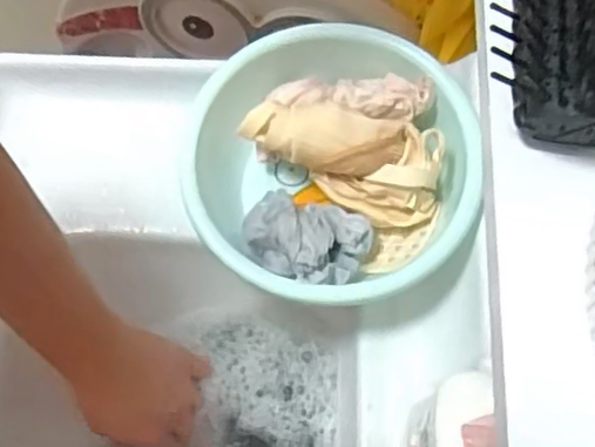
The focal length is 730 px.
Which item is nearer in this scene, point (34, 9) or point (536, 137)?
point (536, 137)

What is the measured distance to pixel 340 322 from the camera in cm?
62.1

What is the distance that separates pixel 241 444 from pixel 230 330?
0.10 m

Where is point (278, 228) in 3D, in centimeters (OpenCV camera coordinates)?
(-1.5, 0.4, 56.0)

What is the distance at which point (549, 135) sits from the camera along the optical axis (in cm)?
23.5

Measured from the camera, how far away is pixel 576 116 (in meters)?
0.22

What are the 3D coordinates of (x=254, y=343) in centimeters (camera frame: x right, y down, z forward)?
(-3.8, 10.5, 64.0)

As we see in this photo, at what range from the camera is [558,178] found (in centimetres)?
24.3

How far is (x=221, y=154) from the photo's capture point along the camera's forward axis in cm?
61.3

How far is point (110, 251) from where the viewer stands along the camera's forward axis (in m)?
0.62

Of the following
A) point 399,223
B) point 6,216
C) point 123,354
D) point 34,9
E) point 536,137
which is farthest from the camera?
point 34,9

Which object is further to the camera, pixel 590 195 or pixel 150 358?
pixel 150 358

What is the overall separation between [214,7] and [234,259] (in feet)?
0.99

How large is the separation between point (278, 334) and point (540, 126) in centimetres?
44.0

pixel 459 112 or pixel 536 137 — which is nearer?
pixel 536 137

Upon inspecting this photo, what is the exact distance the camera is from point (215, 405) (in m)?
0.63

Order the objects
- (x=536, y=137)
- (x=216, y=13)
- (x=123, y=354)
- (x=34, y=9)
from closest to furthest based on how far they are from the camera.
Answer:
(x=536, y=137) → (x=123, y=354) → (x=216, y=13) → (x=34, y=9)

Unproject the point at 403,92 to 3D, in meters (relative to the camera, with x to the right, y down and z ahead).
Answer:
(0.084, -0.105, 0.580)

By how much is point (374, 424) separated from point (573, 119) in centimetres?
38.4

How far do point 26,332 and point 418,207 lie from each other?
30.8cm

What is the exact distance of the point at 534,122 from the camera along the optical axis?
231 mm

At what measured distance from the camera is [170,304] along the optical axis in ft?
2.10

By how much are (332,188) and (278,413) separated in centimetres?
19.8
